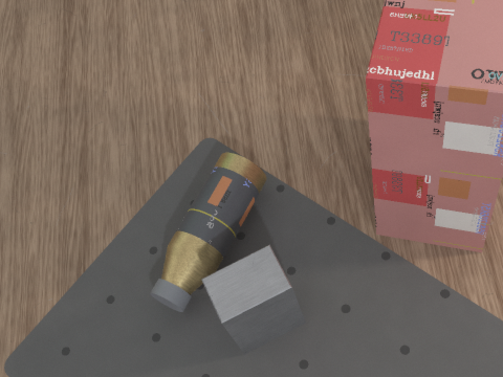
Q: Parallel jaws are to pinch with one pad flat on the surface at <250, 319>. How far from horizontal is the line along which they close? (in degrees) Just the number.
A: 0
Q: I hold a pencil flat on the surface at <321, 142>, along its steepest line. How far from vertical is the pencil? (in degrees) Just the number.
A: 90
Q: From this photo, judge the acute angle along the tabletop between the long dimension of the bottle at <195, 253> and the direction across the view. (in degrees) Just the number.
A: 62
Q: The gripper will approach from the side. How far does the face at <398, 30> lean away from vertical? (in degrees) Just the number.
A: 90
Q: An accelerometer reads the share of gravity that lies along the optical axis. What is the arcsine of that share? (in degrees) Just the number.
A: 61
